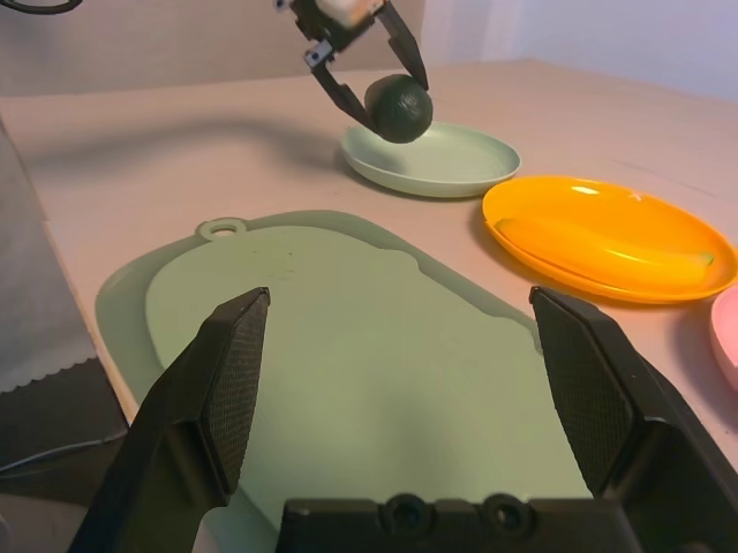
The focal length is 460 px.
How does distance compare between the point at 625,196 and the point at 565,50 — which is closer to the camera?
the point at 625,196

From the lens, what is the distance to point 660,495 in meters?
0.077

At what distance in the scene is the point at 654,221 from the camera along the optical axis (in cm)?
38.4

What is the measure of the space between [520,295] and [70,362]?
1.072 metres

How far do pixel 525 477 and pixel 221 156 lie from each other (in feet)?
1.360

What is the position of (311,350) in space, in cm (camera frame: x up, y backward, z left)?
(-4.3, -26.2, 2.9)

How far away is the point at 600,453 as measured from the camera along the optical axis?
88 millimetres

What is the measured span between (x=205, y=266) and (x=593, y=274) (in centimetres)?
27.5

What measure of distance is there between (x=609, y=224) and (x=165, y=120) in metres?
0.502

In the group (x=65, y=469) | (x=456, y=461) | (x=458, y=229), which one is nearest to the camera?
(x=456, y=461)

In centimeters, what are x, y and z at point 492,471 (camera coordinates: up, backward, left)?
(-9.1, -20.9, -6.0)

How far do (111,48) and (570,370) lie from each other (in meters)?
0.910

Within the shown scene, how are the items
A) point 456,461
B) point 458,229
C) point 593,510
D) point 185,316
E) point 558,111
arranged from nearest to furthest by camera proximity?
point 593,510 < point 456,461 < point 185,316 < point 458,229 < point 558,111

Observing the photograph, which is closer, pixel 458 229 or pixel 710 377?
pixel 710 377

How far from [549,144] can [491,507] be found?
1.859ft

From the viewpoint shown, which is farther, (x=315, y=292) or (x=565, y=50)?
(x=565, y=50)

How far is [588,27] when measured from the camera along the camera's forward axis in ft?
2.946

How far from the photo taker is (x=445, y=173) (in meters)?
0.462

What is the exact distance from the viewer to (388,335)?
27.7 centimetres

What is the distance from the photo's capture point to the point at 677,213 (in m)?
0.386

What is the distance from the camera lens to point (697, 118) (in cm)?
66.4

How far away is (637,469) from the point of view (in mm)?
80

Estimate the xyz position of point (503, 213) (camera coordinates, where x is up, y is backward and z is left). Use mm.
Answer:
(53, -383, -119)
